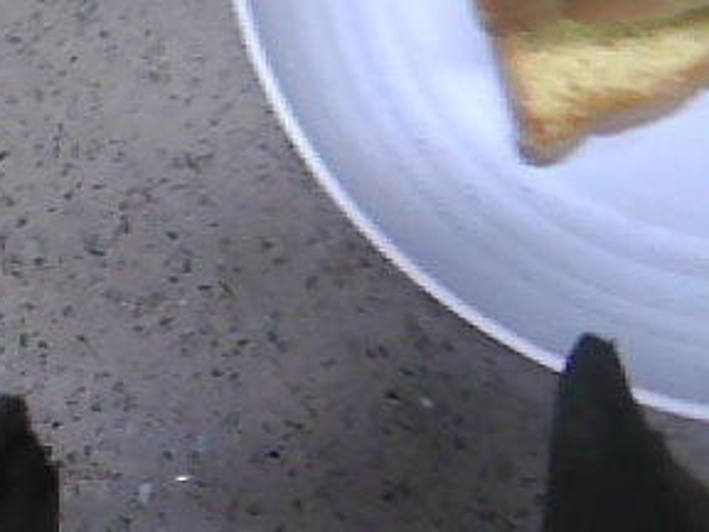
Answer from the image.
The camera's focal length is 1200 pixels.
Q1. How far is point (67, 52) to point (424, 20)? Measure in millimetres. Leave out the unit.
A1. 85

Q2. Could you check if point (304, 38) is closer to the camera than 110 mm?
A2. nope

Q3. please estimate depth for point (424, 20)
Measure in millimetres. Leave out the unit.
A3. 275

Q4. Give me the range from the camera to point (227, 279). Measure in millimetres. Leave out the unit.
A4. 268

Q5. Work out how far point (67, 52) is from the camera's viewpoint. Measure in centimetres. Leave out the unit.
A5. 28.3

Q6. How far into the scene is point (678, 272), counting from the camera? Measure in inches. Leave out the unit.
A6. 10.1

